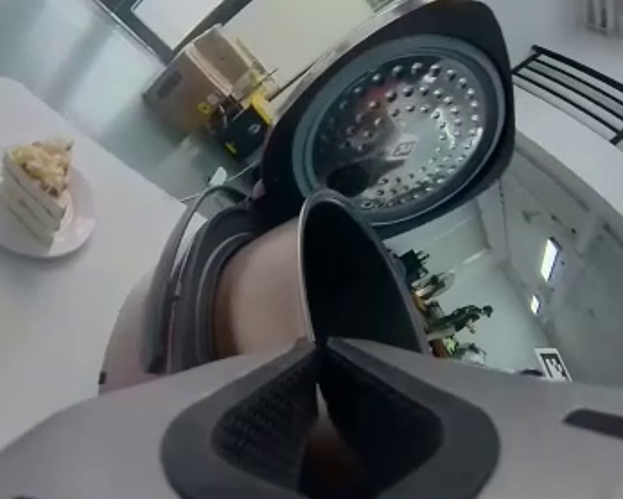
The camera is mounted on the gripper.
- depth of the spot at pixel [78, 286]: 0.243 meters
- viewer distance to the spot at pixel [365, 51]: 0.157 meters
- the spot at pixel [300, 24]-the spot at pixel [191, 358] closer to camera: the spot at pixel [191, 358]
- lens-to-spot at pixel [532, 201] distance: 2.971 meters
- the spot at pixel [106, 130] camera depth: 1.271 meters
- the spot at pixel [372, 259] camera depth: 0.284 meters
